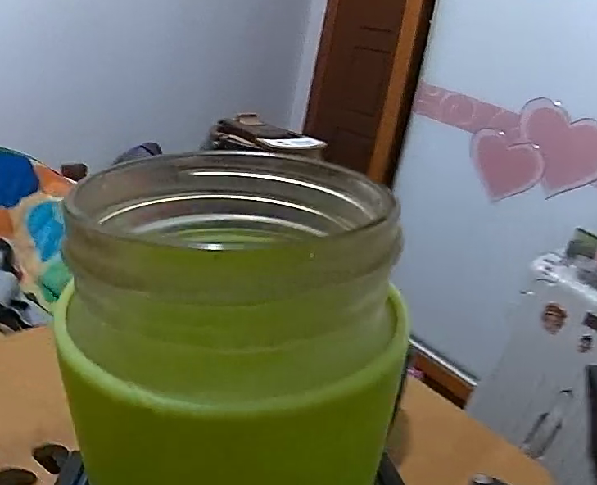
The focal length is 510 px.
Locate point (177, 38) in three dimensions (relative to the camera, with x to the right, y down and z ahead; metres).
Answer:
(-0.492, -0.907, 2.028)

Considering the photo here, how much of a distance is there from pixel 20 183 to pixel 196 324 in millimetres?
927

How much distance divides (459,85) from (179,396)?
1.538 m

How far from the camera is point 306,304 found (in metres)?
0.064

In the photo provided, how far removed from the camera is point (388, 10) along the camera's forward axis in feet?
7.391

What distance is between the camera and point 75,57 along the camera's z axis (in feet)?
5.686

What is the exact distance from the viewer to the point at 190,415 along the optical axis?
6.1 centimetres

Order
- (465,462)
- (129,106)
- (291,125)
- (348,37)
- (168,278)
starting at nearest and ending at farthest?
(168,278)
(465,462)
(129,106)
(348,37)
(291,125)

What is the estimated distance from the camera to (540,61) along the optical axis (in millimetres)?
1235

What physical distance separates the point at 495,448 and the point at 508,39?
131.0 cm

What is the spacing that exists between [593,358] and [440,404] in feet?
2.034

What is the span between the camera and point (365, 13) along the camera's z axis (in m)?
2.338

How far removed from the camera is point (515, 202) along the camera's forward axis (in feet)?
4.440

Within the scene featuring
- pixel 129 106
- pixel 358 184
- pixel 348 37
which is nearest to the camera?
pixel 358 184

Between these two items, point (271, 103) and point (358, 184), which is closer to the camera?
point (358, 184)

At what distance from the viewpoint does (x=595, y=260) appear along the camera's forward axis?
873mm

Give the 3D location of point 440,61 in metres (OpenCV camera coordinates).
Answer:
(0.444, -0.568, 1.454)

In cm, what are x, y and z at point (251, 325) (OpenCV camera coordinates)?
(-0.6, 1.0, 6.2)

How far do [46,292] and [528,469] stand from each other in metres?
0.680

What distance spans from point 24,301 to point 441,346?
4.316 feet

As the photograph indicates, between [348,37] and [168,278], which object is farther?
[348,37]

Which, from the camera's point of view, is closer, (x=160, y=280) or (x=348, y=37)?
(x=160, y=280)

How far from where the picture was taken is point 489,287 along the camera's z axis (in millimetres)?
1437
